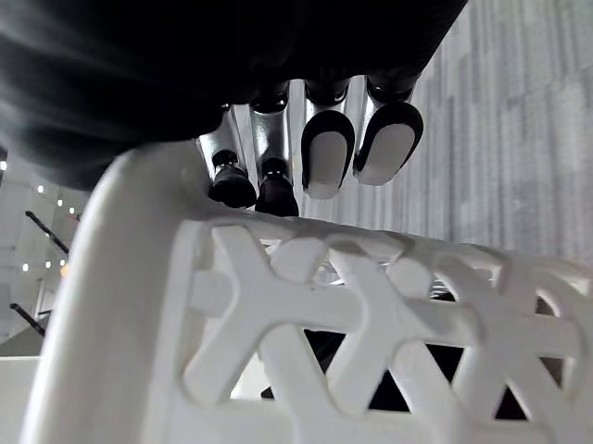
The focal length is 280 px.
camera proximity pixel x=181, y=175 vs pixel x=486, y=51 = pixel x=181, y=175
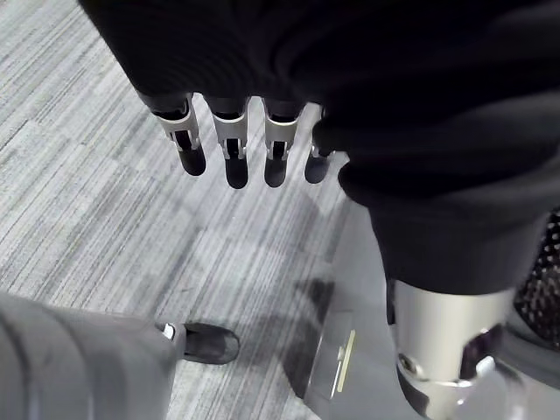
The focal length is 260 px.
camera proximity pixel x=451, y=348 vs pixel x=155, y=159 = pixel x=451, y=348
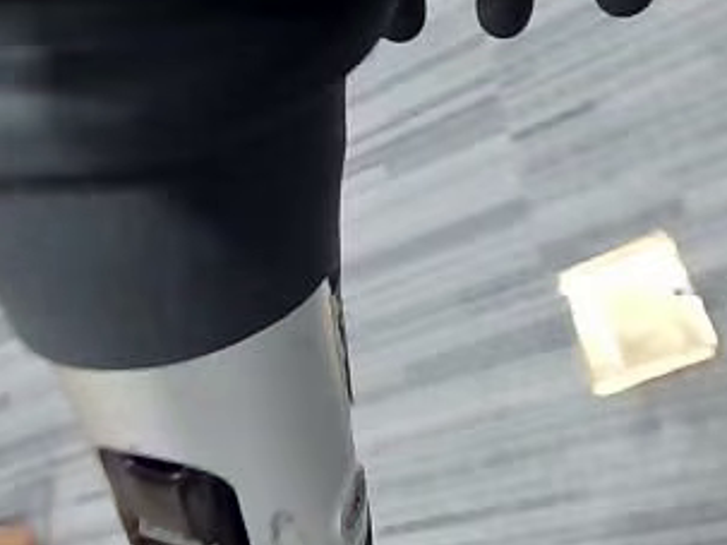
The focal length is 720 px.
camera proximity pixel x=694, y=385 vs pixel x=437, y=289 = pixel x=694, y=385
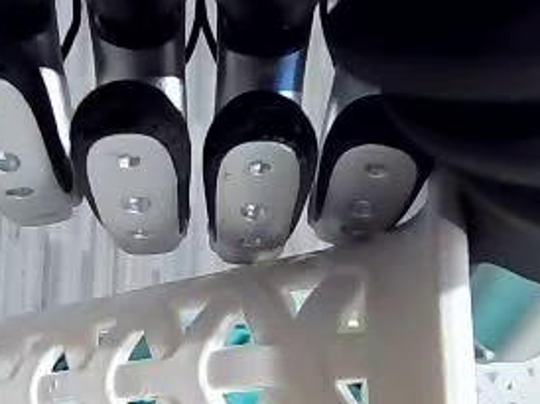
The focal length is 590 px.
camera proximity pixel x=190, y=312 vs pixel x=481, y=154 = pixel x=481, y=154
